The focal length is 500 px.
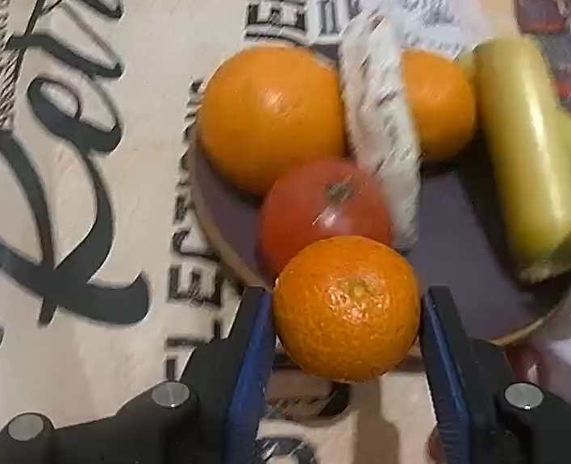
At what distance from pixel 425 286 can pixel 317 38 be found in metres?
0.186

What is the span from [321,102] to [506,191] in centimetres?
8.9

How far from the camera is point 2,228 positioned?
19.0cm

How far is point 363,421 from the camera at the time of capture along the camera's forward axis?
0.173 meters

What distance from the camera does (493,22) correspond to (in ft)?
1.113

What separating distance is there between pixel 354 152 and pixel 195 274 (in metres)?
0.078

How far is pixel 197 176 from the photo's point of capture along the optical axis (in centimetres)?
20.2

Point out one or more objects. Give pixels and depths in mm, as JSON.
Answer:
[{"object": "printed tablecloth", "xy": [43, 107], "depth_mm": 221}, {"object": "dark round plate", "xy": [463, 252], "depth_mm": 216}]

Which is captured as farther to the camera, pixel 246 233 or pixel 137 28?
pixel 137 28

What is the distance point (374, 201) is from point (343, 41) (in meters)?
0.068

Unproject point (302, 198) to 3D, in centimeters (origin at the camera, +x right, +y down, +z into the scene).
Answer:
(0.5, -1.1, 16.2)

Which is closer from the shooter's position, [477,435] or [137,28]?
[477,435]

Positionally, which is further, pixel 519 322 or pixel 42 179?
pixel 42 179

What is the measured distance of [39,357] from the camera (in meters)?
0.169

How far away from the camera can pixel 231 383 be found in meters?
0.088

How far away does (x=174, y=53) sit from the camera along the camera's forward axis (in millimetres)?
273

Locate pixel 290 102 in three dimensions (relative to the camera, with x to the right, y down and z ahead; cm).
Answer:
(0.2, -4.9, 18.4)

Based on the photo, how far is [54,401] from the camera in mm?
162
